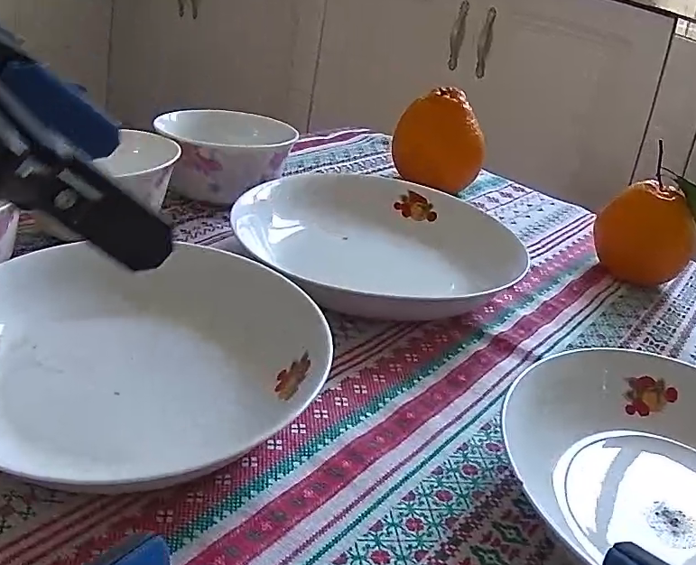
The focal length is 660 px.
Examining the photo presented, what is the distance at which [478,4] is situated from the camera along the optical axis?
120.4 centimetres

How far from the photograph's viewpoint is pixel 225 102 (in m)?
1.698

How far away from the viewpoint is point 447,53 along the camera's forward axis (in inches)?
50.37

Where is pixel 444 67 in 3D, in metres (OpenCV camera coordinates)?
(0.186, -0.434, 1.291)

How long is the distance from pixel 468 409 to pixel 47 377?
0.195 meters

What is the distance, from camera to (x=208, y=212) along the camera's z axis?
475 millimetres

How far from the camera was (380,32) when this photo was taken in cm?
135.8

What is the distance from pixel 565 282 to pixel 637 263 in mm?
63

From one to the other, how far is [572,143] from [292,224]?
878 mm

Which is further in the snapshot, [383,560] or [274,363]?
[274,363]

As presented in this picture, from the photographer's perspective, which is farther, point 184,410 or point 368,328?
point 368,328

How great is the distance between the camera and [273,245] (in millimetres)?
418

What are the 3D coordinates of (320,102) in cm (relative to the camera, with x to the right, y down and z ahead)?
(-6.5, -41.5, 151.2)

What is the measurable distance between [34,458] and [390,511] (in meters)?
0.140

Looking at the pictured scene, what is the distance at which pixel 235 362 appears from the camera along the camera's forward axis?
0.306m

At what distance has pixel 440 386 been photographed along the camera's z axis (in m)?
0.324

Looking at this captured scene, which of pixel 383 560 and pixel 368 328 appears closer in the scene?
pixel 383 560
